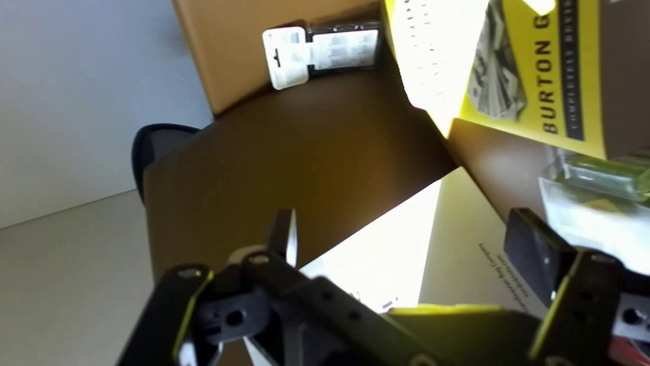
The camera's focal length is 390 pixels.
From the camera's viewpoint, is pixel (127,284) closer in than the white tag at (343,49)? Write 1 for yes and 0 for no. 0
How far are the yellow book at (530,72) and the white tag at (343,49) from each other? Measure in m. approximately 0.406 metres
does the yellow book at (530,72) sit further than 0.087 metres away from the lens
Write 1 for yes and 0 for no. 1
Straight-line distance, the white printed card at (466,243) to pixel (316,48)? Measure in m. approximately 0.354 metres
